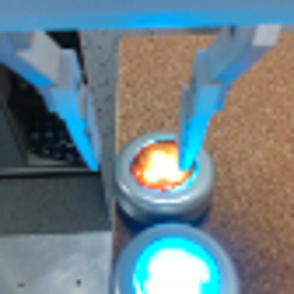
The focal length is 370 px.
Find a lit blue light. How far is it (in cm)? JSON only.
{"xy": [176, 264], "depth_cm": 19.4}
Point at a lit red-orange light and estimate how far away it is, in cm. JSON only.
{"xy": [162, 169], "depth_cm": 23.1}
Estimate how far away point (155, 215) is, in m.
0.22
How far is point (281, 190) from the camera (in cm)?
26.9
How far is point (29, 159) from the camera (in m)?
1.85
